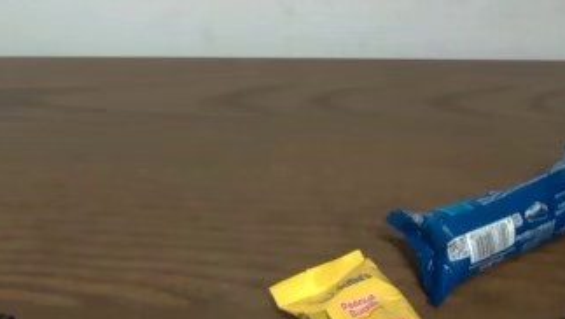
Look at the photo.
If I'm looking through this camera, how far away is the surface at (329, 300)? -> 11.6 inches
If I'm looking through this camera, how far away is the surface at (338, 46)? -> 23.6 inches
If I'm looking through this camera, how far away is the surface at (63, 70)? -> 22.1 inches
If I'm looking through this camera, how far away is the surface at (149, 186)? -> 15.7 inches
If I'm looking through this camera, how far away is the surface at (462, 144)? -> 17.9 inches
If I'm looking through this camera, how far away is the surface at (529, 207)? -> 13.2 inches
